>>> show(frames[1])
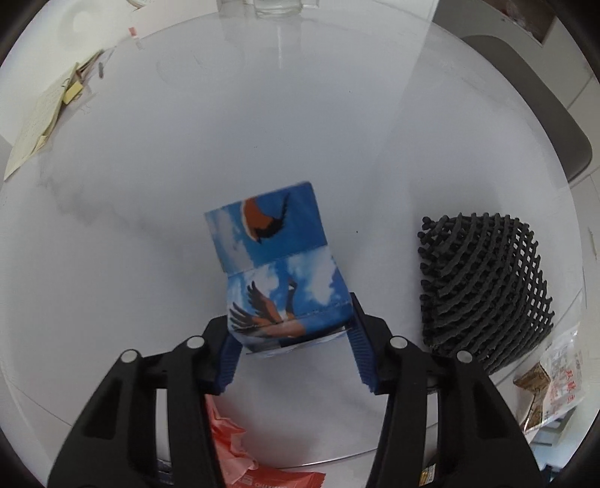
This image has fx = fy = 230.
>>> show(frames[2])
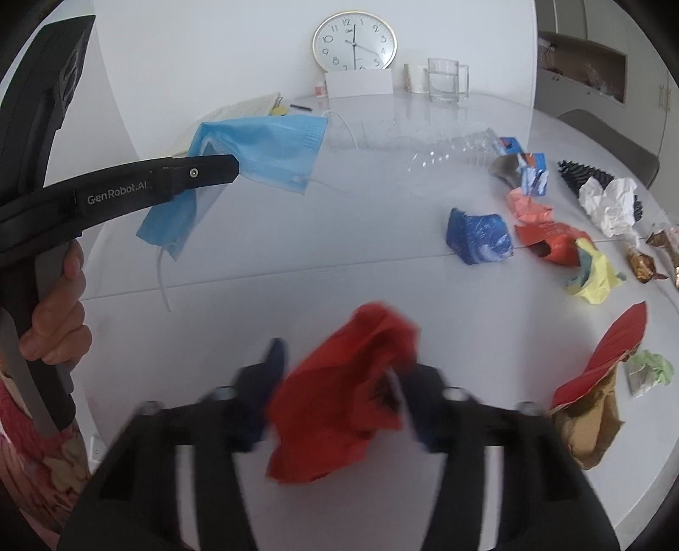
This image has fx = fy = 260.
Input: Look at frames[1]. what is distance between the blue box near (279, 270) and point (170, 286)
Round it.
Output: around 3 inches
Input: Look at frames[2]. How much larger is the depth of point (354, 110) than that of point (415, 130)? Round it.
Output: around 5 inches
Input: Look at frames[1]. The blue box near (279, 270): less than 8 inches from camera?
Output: yes
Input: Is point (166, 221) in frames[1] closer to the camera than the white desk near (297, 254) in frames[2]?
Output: yes
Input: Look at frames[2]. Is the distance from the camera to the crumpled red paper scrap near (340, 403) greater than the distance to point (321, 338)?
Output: no
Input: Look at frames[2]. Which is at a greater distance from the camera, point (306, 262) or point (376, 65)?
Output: point (376, 65)
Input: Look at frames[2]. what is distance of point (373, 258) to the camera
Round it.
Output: around 7 inches
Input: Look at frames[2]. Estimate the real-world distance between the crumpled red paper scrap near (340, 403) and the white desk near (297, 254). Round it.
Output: around 5 inches
